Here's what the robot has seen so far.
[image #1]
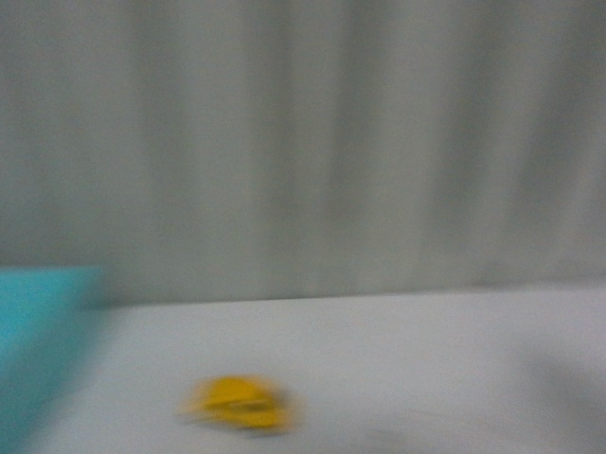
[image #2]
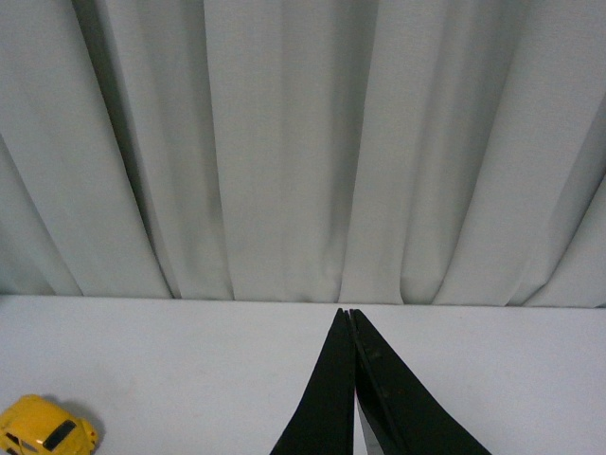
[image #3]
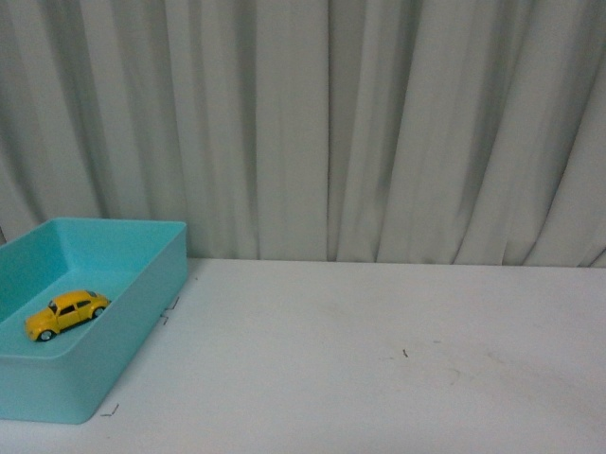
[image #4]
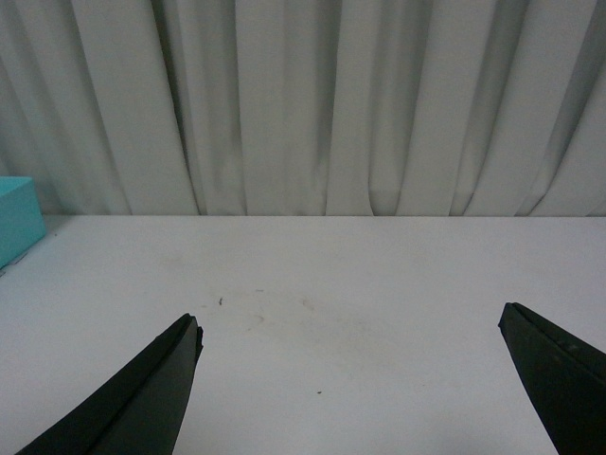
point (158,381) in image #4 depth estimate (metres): 0.078
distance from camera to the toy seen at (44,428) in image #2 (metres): 0.325
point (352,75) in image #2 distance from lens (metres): 0.333
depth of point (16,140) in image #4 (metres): 0.591
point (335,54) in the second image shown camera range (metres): 0.319
